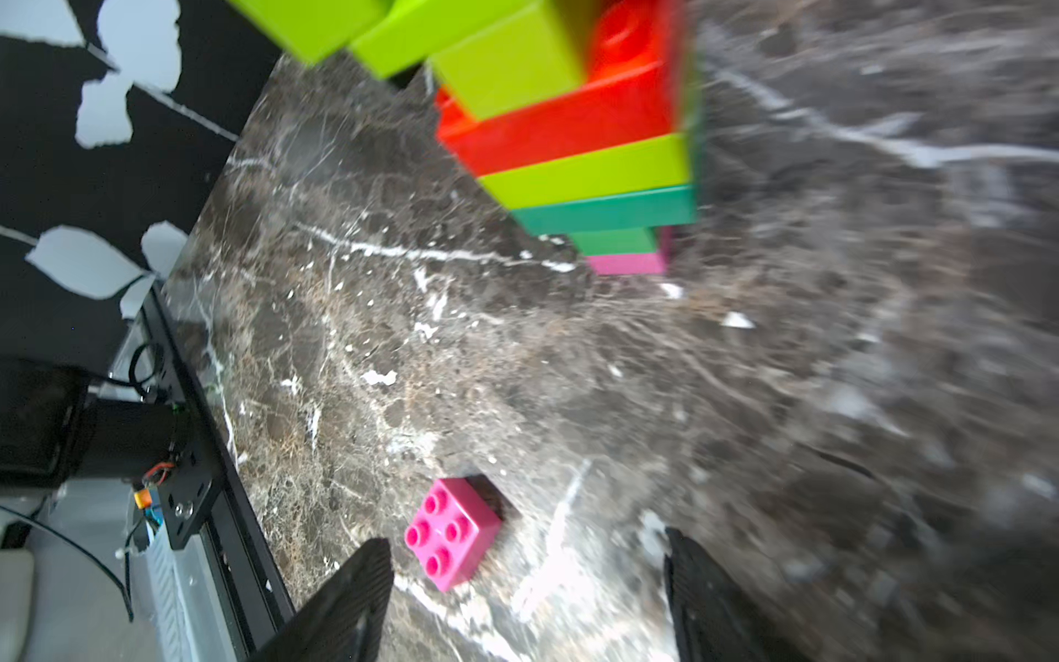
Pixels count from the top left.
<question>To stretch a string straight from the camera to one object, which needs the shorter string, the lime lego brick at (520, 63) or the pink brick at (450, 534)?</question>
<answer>The lime lego brick</answer>
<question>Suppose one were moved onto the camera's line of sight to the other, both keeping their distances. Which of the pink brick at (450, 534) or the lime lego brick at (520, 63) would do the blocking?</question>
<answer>The lime lego brick</answer>
